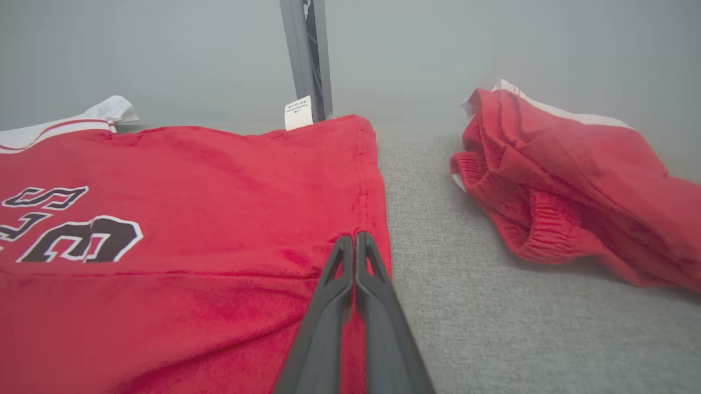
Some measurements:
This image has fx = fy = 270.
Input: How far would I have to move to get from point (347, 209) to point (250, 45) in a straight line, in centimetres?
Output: Approximately 46.5 centimetres.
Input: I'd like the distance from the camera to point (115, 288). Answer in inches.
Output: Around 4.9 inches.
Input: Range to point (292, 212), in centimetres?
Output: Around 16.7 centimetres.
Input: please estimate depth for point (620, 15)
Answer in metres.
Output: I'd say 0.380 metres.
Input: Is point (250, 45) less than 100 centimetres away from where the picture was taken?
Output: Yes
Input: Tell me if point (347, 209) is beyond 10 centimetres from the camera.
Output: Yes
